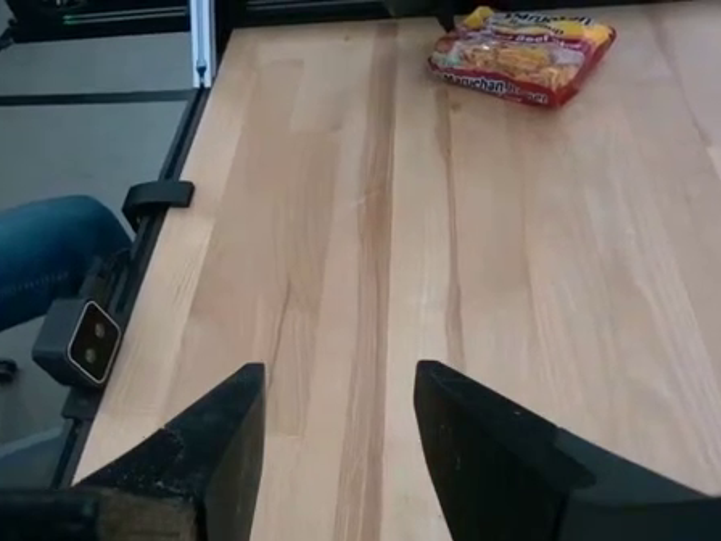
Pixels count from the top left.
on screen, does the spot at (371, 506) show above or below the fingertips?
In the picture, the spot at (371, 506) is below the fingertips.

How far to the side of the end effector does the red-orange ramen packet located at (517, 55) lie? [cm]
Maybe 18.2 centimetres to the right.

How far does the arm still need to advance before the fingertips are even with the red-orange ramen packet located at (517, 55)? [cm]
Looks like 38.6 centimetres.

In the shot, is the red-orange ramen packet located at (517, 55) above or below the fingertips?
In the shot, the red-orange ramen packet located at (517, 55) is above the fingertips.

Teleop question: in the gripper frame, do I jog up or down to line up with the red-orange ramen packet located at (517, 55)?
You'd move up.

